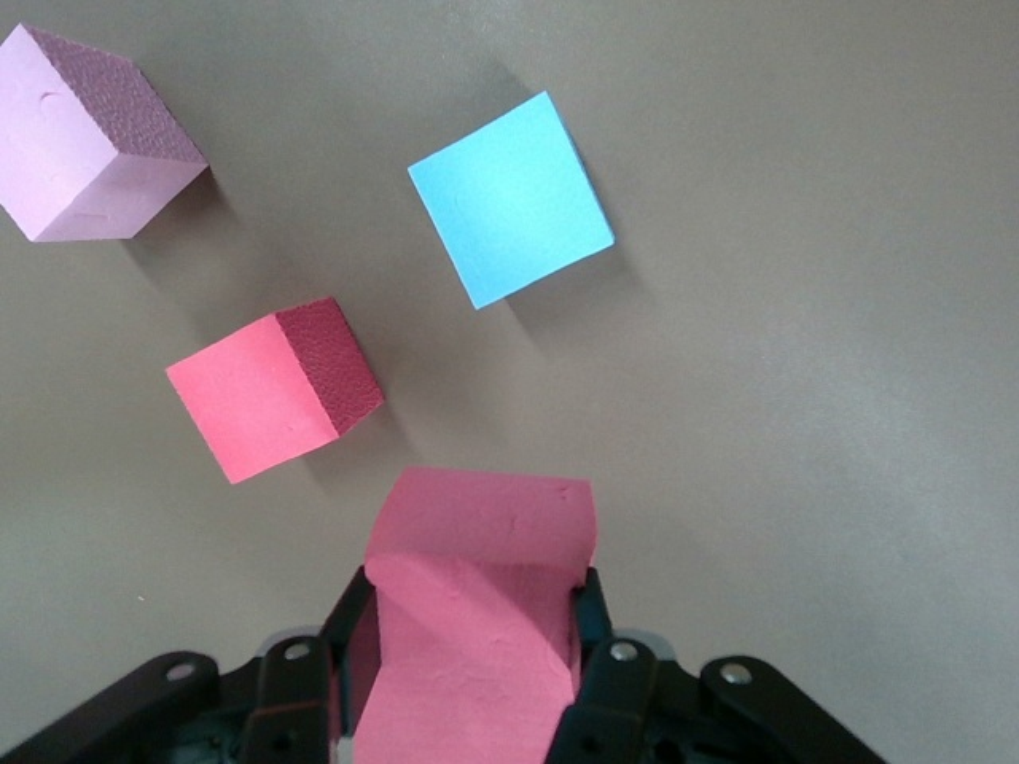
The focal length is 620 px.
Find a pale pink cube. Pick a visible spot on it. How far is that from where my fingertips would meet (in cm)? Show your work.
Where the fingertips would meet: at (475, 621), depth ≈ 16.4 cm
Pale pink cube: at (89, 136), depth ≈ 24.9 cm
Forward = object depth − fingertip depth = 24.9 − 16.4 = 8.5 cm
Right of the fingertips ≈ -16.3 cm
Down from the fingertips ≈ -16.5 cm
Distance = √(forward² + right² + down²) = √(8.5² + (-16.3)² + (-16.5)²) = 24.7 cm
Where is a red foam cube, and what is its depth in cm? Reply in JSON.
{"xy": [480, 541], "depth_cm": 14.7}
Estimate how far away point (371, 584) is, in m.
0.15
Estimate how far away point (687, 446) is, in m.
0.31
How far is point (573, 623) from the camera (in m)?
0.14
